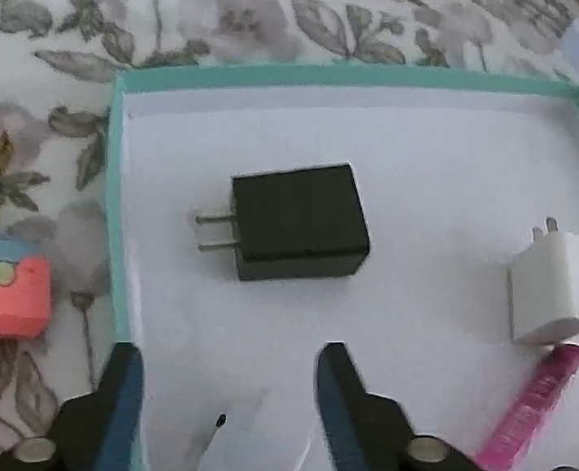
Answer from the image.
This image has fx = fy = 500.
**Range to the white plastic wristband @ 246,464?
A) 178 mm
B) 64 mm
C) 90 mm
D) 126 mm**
A

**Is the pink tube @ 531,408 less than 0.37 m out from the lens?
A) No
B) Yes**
B

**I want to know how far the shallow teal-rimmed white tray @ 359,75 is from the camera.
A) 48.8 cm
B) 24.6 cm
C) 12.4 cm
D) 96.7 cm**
B

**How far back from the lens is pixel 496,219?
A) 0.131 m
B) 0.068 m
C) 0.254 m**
C

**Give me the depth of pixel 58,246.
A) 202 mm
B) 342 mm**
A

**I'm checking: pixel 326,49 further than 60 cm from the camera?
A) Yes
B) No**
B

